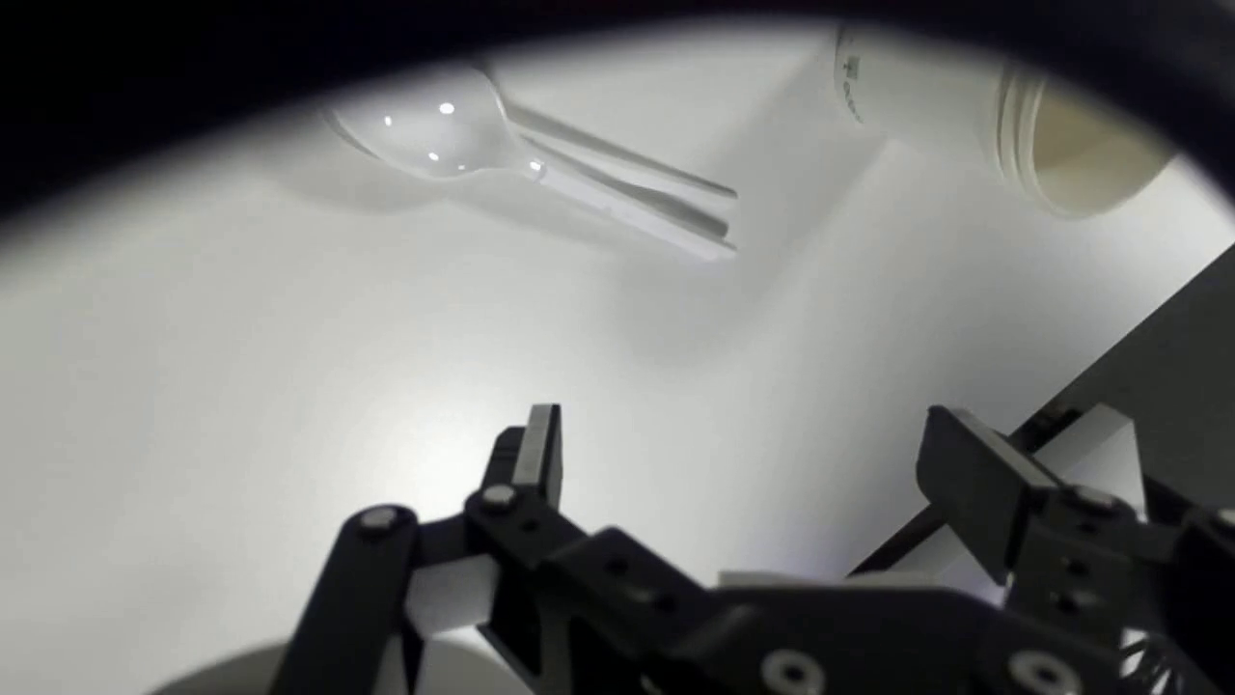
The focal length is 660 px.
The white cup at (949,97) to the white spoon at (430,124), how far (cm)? 16.5
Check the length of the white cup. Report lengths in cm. 11.4
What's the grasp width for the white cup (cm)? 3.2
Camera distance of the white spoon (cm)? 22.1
